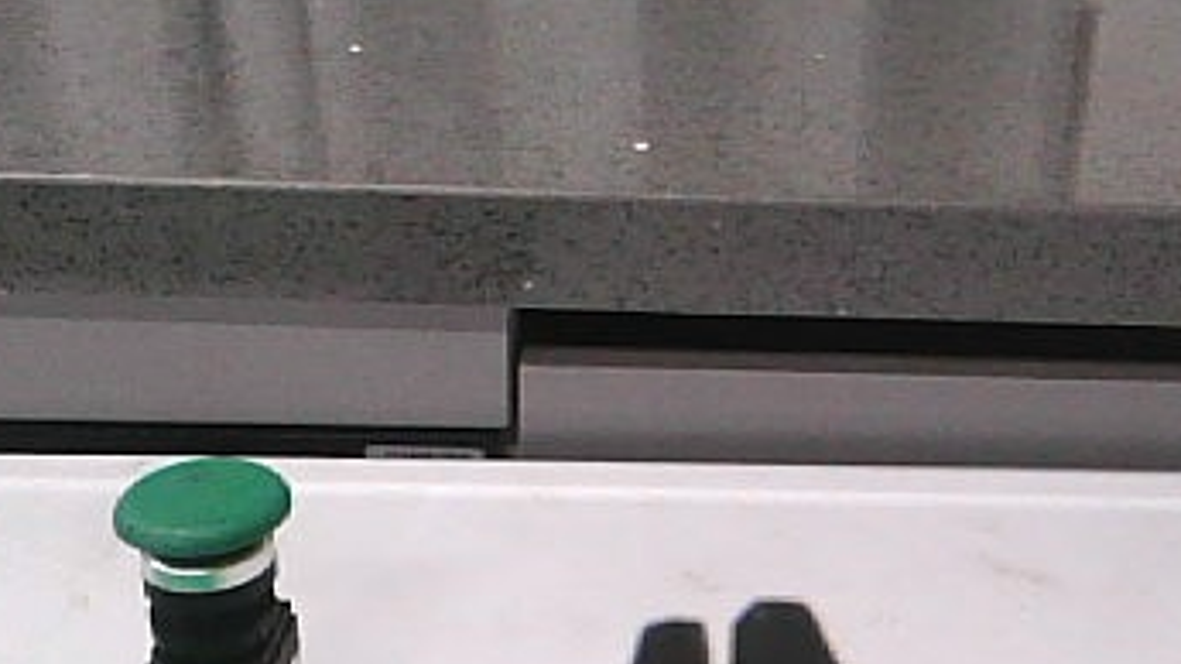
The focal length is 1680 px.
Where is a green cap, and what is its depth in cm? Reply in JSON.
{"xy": [196, 508], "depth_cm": 38.7}
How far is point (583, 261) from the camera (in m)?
0.532
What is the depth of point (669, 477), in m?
0.563
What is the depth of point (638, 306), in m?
0.537
